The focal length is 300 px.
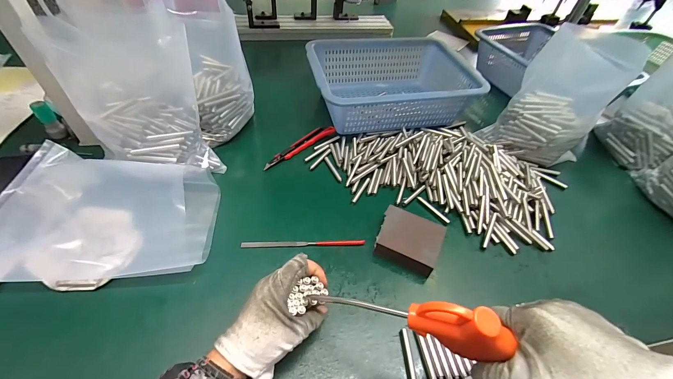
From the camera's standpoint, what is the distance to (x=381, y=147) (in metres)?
0.529

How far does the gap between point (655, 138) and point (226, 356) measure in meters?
0.722

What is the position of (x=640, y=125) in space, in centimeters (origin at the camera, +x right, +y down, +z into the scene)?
(53.1, -11.1, 53.0)

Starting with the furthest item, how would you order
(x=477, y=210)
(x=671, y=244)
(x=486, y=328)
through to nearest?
1. (x=671, y=244)
2. (x=477, y=210)
3. (x=486, y=328)

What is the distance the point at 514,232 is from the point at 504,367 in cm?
26.6

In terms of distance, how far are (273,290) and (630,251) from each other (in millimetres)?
677

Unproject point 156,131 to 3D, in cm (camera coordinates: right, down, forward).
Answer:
(-24.9, -8.0, 42.1)

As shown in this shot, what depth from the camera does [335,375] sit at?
30.2 centimetres

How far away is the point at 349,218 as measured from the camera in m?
0.442

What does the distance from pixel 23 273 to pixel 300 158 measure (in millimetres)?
373

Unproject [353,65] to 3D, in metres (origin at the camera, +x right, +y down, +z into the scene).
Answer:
(0.038, -0.276, 0.681)

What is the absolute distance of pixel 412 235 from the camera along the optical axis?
15.62 inches

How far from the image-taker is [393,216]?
41.3cm

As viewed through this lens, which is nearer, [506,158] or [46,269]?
[46,269]

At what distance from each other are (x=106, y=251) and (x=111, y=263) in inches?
0.73

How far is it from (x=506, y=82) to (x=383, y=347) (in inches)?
26.14

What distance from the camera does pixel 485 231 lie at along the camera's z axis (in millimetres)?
432

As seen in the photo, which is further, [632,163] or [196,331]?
[632,163]

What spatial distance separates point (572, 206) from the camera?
2.190 feet

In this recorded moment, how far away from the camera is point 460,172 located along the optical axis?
48.0 cm

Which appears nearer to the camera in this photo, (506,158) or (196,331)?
(196,331)

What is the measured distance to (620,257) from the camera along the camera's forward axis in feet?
1.940

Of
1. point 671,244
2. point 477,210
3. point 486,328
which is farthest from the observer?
point 671,244
